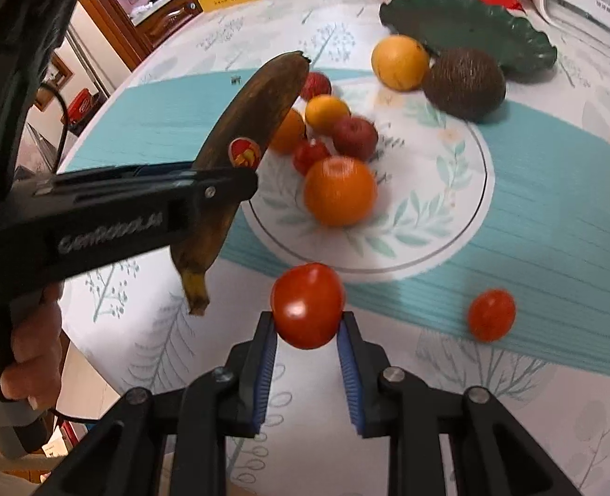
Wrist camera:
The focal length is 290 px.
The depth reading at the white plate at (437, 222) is 6.9 in.
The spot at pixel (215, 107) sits 11.3 in from the camera.
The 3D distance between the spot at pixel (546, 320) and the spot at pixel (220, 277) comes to 8.9 in.
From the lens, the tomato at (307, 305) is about 4.4 in away.
